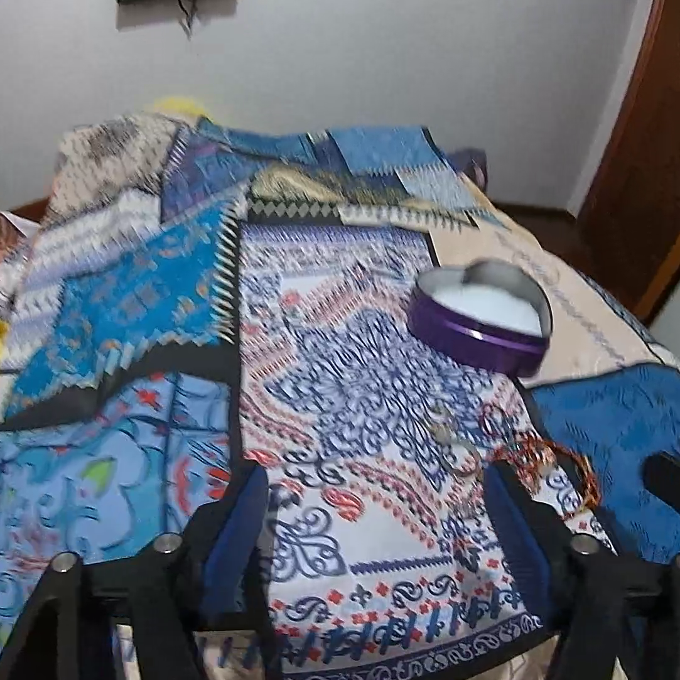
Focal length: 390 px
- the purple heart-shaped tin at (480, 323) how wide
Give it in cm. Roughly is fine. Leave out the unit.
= 9
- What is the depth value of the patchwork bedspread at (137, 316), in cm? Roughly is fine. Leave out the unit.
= 21
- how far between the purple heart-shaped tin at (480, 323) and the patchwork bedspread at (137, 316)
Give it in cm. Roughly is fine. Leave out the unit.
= 21
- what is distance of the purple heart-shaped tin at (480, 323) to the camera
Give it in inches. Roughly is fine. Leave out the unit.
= 9
